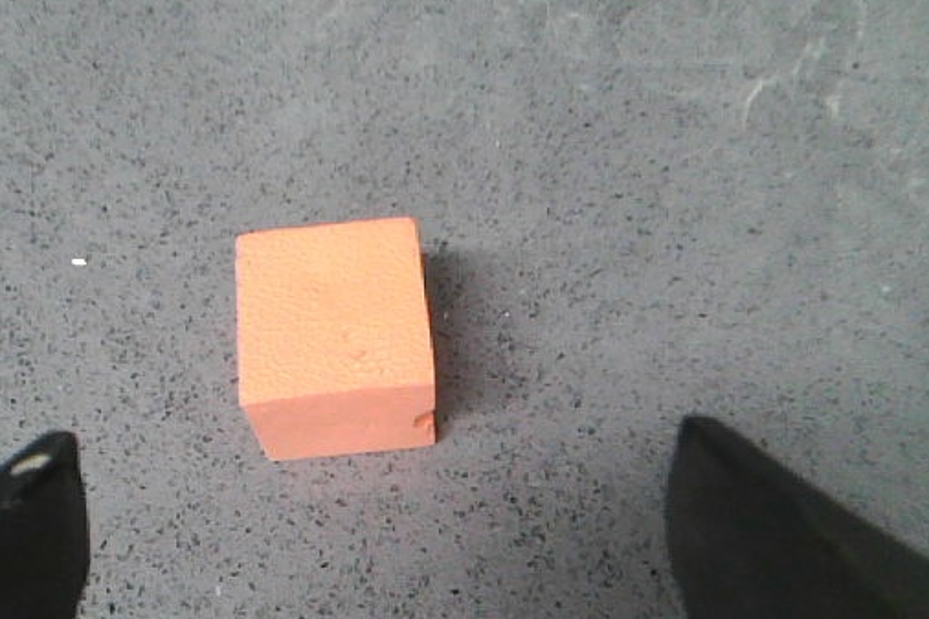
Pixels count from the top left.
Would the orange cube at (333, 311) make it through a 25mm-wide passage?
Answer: No
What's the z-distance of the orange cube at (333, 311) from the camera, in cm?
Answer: 28.4cm
